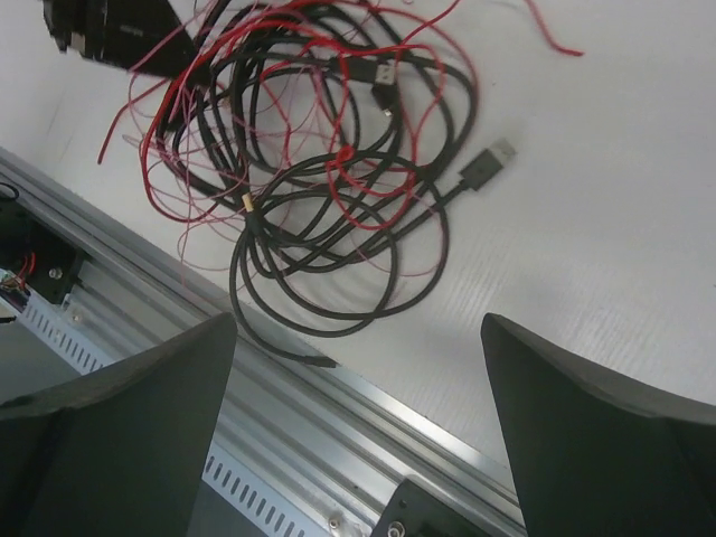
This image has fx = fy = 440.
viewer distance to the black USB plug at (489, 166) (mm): 324
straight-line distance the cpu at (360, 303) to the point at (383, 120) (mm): No cpu in view.
